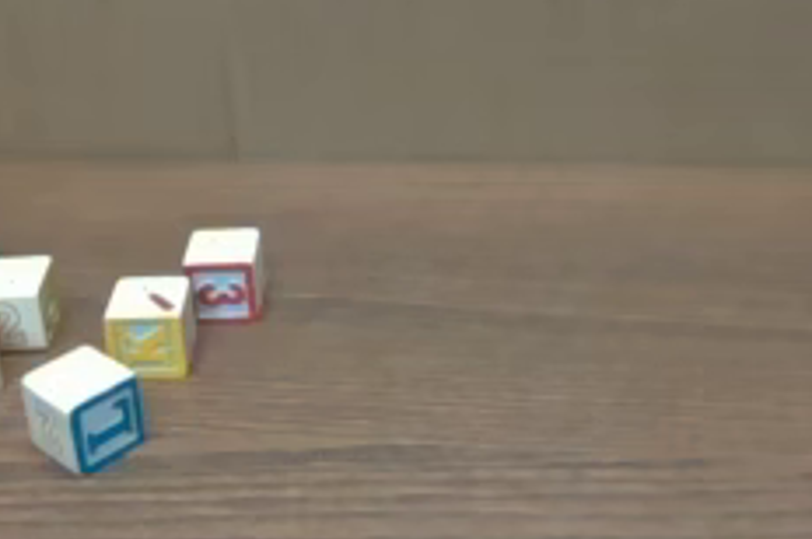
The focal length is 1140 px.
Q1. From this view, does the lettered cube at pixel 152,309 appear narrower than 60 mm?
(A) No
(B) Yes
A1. B

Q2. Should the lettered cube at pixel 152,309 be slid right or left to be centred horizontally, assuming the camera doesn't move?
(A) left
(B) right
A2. B

